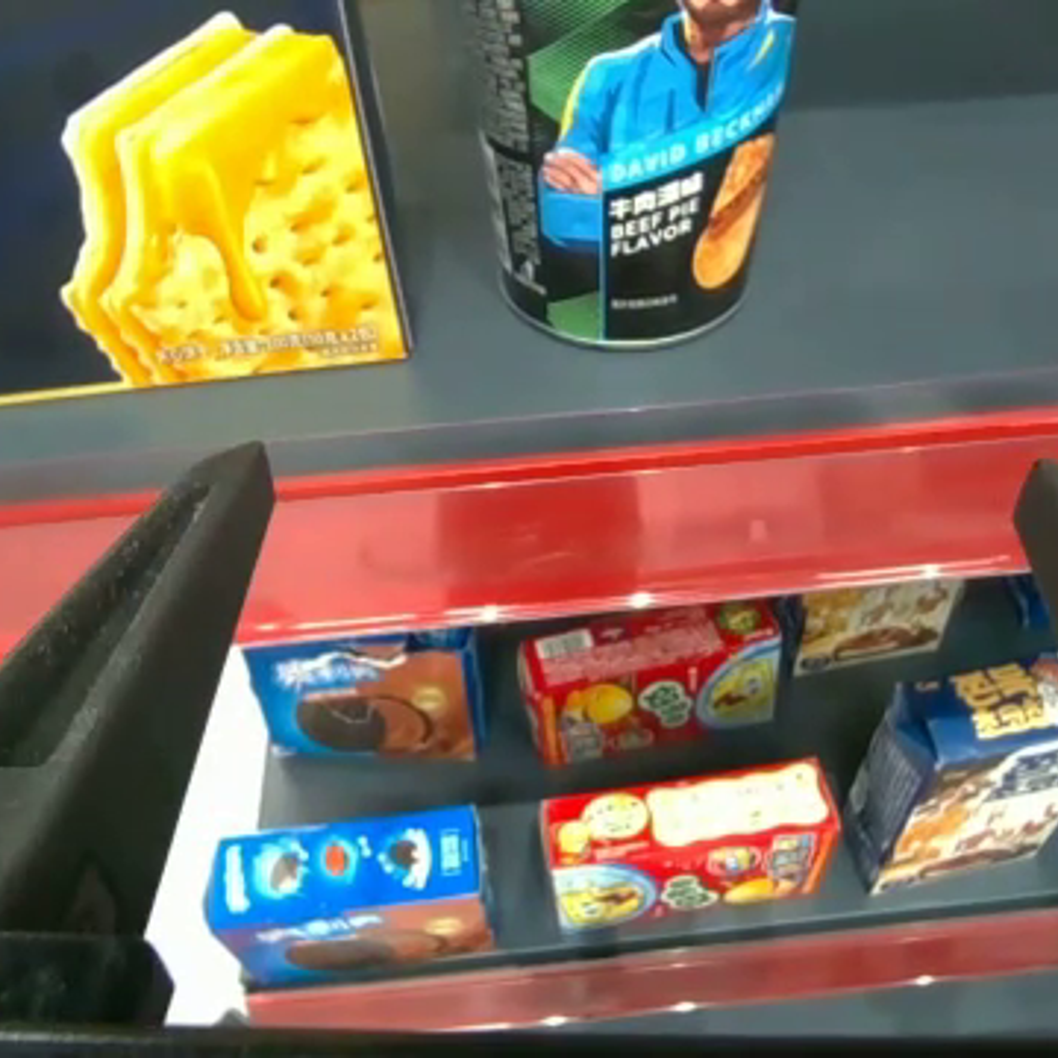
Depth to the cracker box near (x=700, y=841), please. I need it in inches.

Roughly 18.3 in from the viewpoint.

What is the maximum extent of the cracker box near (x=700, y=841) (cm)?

About 14.2 cm.

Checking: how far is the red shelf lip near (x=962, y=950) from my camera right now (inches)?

It's roughly 20.7 in from the lens.

